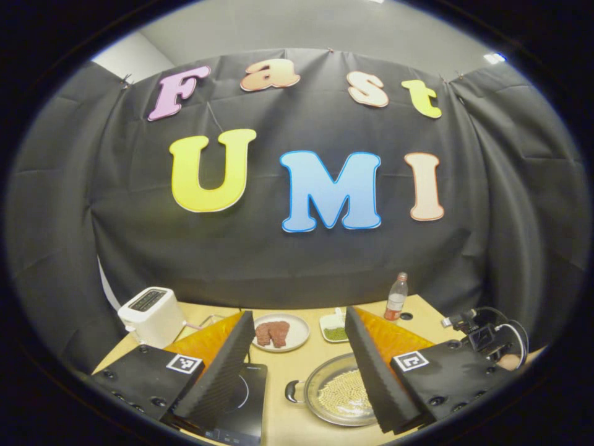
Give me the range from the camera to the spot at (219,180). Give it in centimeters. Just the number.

67

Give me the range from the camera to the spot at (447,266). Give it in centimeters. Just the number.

75

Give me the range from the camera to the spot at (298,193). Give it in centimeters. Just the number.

69

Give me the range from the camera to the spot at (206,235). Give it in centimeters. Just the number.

69

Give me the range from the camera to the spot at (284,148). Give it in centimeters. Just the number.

67

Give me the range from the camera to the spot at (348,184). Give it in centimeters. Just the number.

69

